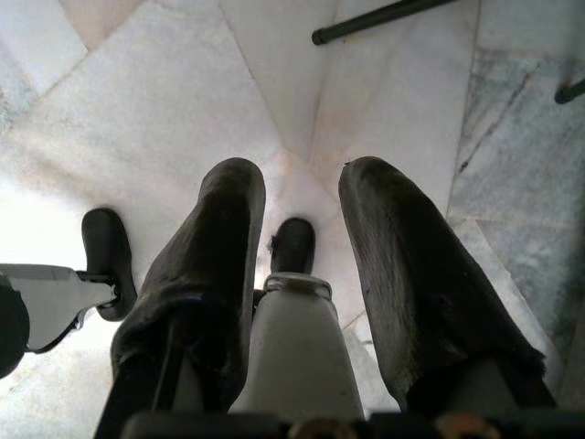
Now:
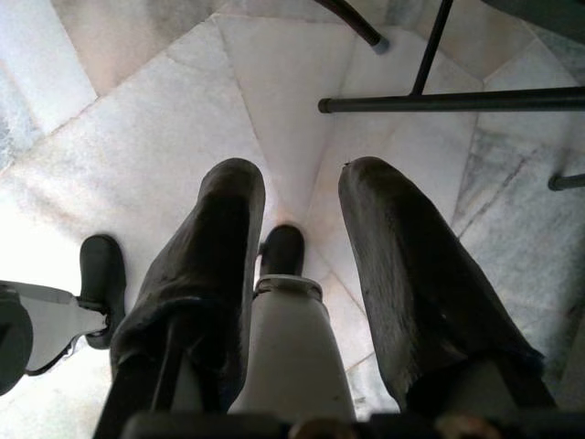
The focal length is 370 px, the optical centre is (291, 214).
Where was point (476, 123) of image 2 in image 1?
[475, 41]
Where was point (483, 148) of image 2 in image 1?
[484, 67]
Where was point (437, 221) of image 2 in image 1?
on the gripper
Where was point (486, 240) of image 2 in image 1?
[496, 162]
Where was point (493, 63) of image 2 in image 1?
out of view
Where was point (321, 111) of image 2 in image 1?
[315, 43]
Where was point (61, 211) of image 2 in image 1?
[64, 172]
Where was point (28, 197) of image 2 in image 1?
[29, 160]
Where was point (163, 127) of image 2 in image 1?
[157, 76]
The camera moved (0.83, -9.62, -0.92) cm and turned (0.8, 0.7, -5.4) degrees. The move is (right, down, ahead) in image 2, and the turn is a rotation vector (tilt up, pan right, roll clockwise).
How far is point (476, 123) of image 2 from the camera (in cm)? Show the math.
Same point in image 1: (475, 41)
Lens distortion: small
Corrected for the turn = (475, 41) rotated by (-0.8, -0.7, 5.4) degrees = (483, 66)
Parallax in y = 66 - 123 = -57 px
Pixels from centre = 66 - 214 = -148 px
Depth = (focal length · move down - pixels from centre · move ahead) / parallax = (370 · (-9.62) - (-148) · (-0.92)) / (-57) = (-3559.4 - 136.16) / (-57) = -3695.56 / (-57) = 64.8 cm
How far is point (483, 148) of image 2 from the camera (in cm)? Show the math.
Same point in image 1: (484, 67)
Lens distortion: small
Corrected for the turn = (484, 67) rotated by (-0.8, -0.7, 5.4) degrees = (490, 92)
Parallax in y = 92 - 148 = -56 px
Pixels from centre = 92 - 214 = -122 px
Depth = (focal length · move down - pixels from centre · move ahead) / parallax = (370 · (-9.62) - (-122) · (-0.92)) / (-56) = (-3559.4 - 112.24) / (-56) = -3671.64 / (-56) = 65.6 cm
